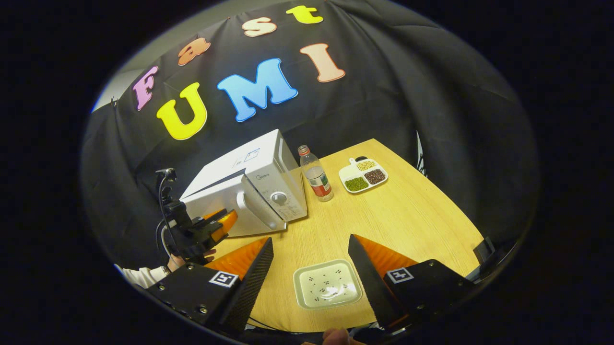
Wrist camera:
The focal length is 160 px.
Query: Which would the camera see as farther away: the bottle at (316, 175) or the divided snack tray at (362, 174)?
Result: the divided snack tray
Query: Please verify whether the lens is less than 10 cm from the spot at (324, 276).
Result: no
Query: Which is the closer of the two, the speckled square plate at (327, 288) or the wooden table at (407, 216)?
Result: the speckled square plate
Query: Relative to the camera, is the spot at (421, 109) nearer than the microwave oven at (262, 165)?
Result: no
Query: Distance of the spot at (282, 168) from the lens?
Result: approx. 0.403 m
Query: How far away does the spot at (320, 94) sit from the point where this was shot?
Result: approx. 0.659 m
